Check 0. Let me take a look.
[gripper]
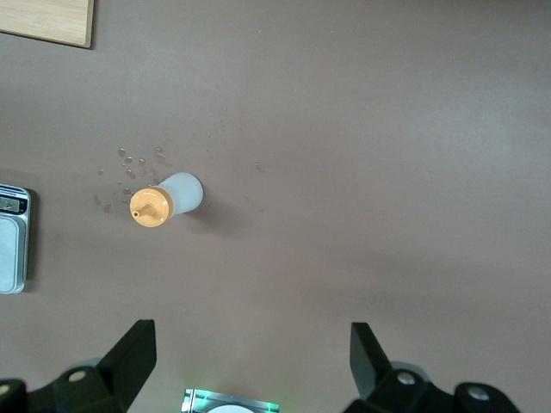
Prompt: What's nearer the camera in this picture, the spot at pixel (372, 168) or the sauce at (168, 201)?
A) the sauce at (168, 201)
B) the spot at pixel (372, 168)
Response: A)

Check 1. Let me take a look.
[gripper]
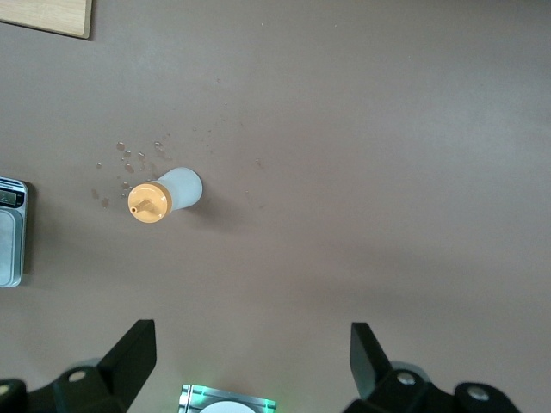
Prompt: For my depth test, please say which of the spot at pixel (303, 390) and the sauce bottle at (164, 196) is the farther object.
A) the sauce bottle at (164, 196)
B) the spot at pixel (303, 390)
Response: B)

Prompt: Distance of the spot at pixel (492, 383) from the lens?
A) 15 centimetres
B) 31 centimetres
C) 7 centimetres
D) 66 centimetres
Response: D)

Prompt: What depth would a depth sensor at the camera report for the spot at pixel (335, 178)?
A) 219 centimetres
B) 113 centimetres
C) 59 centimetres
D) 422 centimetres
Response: C)

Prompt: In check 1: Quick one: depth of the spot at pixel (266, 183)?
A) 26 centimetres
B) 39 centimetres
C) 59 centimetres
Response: C)

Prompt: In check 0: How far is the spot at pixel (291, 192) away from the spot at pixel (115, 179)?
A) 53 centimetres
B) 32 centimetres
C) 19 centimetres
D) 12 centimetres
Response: B)

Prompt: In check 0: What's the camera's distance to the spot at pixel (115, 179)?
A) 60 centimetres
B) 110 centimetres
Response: A)

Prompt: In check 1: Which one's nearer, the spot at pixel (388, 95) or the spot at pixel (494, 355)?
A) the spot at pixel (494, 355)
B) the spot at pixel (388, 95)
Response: B)

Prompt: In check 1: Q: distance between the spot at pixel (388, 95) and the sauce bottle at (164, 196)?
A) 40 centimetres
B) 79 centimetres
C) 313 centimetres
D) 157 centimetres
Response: A)

